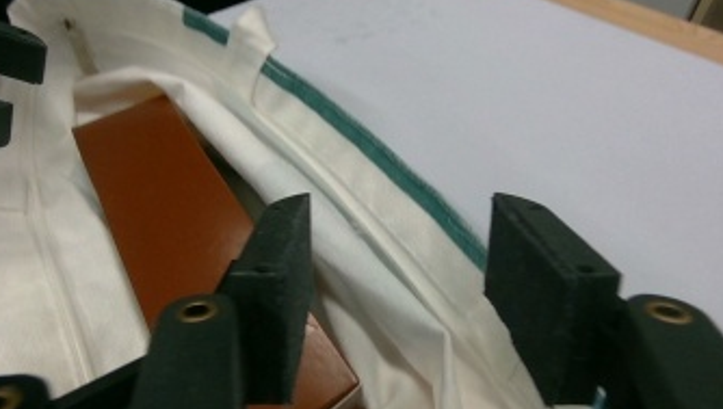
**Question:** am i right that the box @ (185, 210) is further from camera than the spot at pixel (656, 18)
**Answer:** No

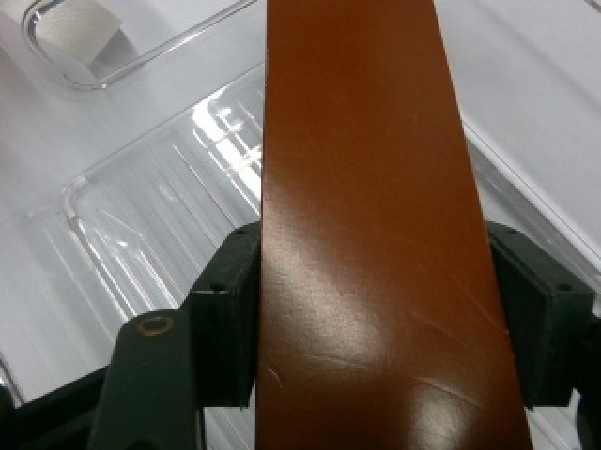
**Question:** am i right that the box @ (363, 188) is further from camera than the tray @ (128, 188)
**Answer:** No

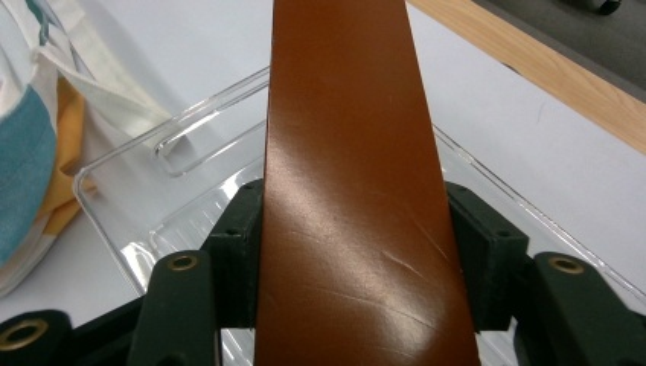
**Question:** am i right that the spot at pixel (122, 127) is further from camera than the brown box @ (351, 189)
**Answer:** Yes

